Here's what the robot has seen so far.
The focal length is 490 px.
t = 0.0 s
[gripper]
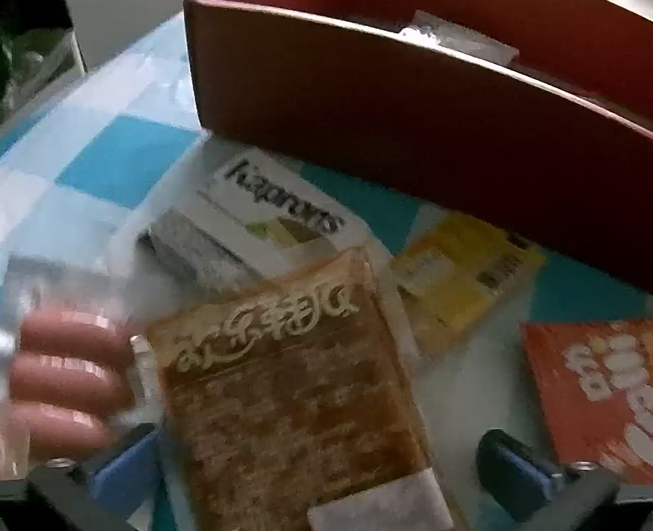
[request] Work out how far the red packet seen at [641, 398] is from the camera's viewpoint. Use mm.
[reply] Roughly 143 mm
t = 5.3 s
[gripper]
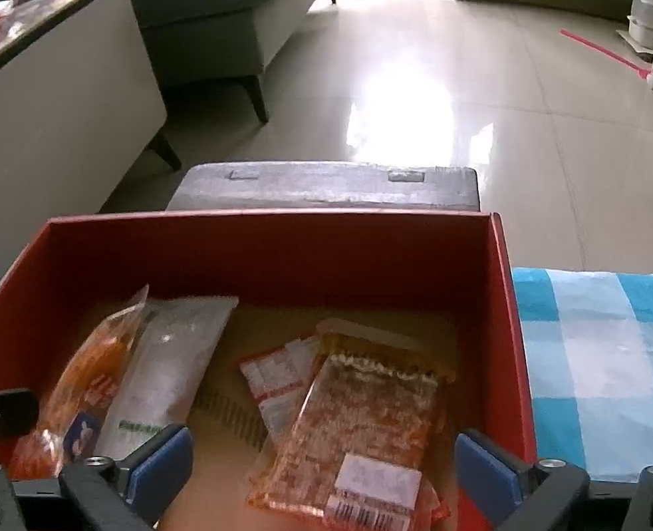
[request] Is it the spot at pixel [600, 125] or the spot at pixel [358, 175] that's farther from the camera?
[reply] The spot at pixel [600, 125]
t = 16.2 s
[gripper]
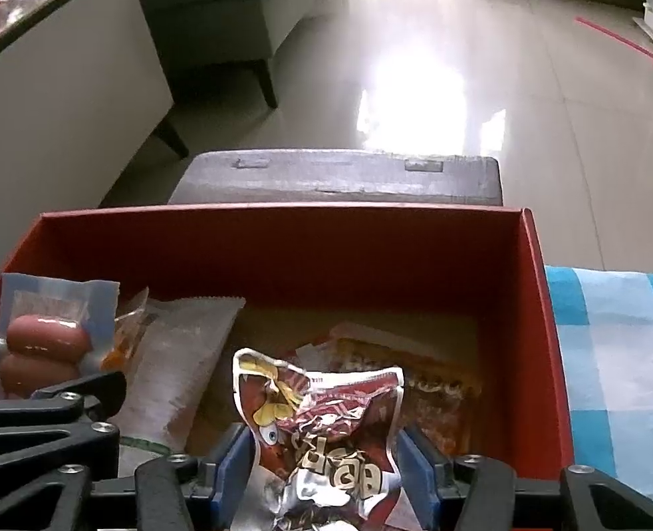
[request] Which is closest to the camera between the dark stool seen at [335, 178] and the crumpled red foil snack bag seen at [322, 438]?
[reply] The crumpled red foil snack bag
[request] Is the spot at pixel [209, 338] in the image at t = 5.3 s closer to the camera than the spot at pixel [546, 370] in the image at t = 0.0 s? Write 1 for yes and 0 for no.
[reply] 0
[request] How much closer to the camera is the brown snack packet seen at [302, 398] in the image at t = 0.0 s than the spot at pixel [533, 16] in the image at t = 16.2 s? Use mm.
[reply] 1101 mm
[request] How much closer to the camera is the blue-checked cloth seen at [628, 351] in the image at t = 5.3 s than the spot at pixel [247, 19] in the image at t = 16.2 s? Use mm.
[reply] 524 mm
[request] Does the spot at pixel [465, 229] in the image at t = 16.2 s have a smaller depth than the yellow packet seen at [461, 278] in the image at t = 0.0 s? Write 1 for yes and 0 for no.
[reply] 0
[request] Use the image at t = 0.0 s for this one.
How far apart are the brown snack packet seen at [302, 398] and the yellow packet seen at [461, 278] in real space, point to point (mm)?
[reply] Roughly 82 mm
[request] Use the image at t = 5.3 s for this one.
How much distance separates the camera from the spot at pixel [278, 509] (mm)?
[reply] Roughly 190 mm
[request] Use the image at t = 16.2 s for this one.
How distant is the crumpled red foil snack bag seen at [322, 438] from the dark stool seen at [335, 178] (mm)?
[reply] Roughly 291 mm
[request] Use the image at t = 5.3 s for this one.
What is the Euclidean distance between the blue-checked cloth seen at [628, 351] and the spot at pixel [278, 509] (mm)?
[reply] Roughly 217 mm
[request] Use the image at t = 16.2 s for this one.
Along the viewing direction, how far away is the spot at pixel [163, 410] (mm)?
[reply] Roughly 219 mm
